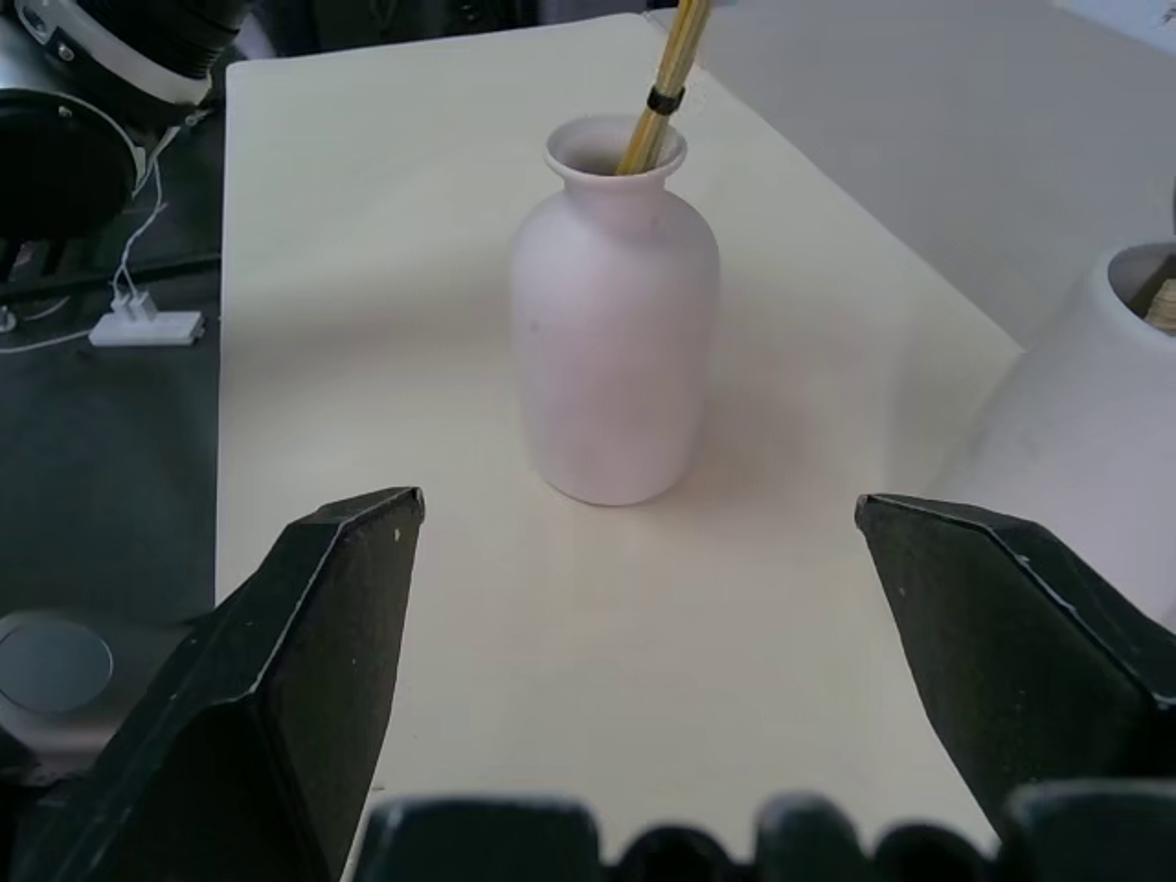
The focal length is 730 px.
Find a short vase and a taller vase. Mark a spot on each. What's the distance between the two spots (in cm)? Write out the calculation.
Short vase: pixel (610, 331), depth ≈ 24.0 cm
Taller vase: pixel (1103, 423), depth ≈ 18.5 cm
Gap across the image ≈ 12.9 cm
Depth gap = 24.0 - 18.5 = 5.5 cm
Distance = √(gap across the image² + depth gap²) = √(12.9² + 5.5²) = 14.0 cm
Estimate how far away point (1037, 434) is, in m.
0.200
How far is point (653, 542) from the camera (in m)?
0.296
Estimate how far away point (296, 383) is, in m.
0.364
